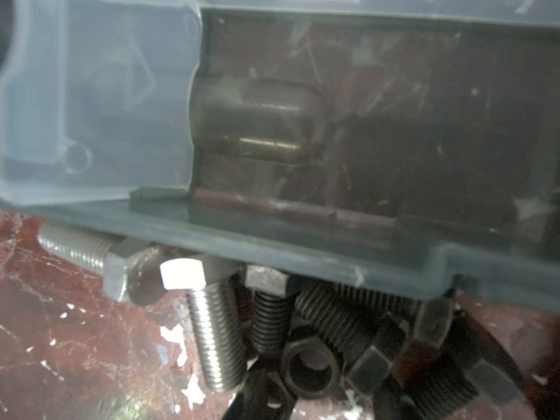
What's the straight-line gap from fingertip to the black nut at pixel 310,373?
3 millimeters
